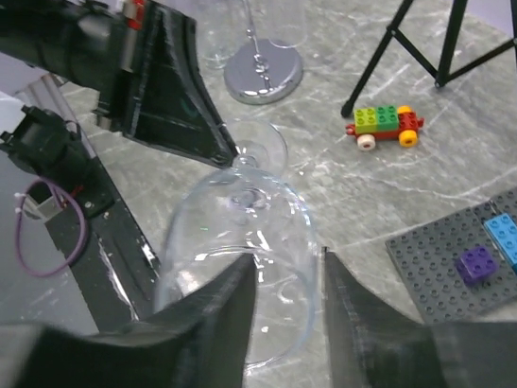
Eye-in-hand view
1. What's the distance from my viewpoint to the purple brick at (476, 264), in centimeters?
43.3 centimeters
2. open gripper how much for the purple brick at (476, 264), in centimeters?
4.2 centimeters
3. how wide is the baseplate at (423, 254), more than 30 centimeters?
no
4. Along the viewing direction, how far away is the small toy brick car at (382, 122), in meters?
0.553 meters
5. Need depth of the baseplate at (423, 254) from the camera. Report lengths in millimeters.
487 millimeters
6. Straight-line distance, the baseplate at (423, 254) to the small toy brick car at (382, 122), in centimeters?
20.4 centimeters
